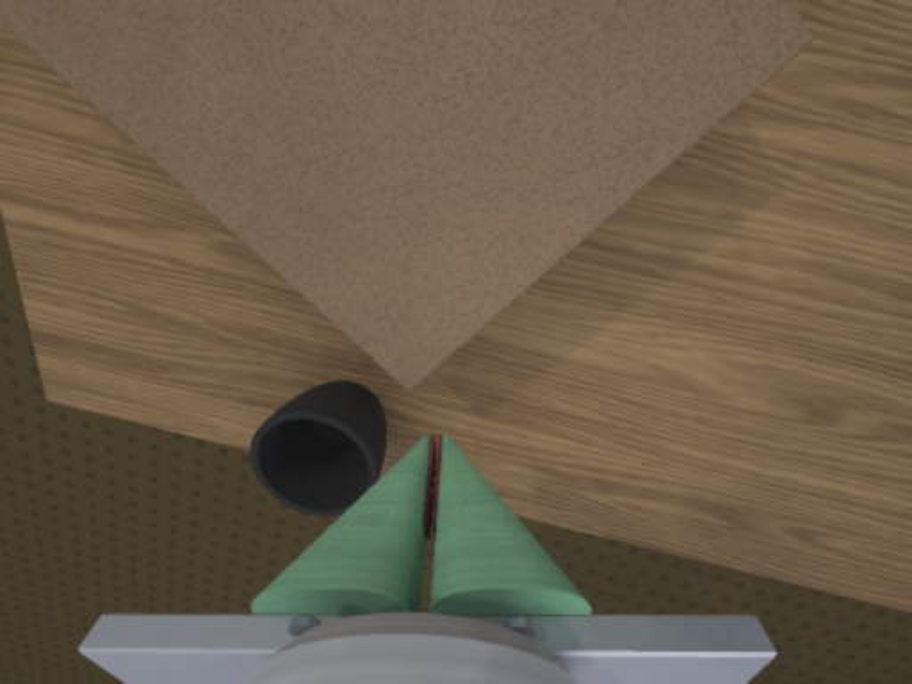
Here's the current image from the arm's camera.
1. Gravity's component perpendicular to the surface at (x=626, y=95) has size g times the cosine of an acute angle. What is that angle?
0°
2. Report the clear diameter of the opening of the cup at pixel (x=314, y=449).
2 inches
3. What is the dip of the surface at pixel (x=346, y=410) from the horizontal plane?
86°
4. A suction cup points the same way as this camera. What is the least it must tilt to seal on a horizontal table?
23°
